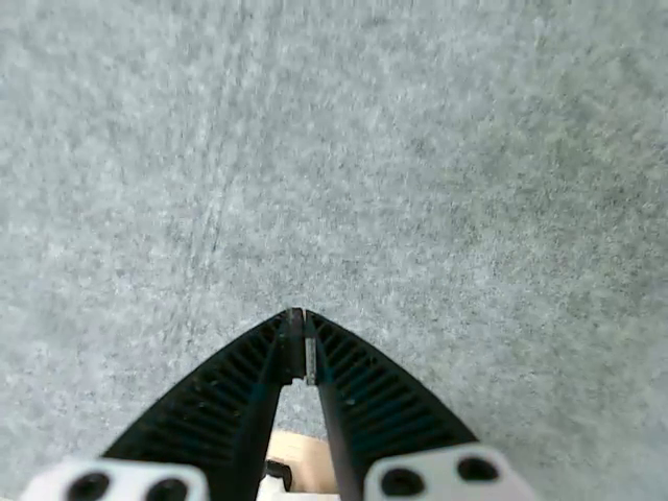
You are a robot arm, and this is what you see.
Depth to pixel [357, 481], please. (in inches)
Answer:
3.0 inches
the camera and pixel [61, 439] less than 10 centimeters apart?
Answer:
no
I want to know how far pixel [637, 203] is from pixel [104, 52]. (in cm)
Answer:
26.1 centimeters
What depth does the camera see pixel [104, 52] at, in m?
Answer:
0.214 meters
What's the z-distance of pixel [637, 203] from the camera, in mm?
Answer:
232 millimeters
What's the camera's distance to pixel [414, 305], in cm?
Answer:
24.5 centimeters
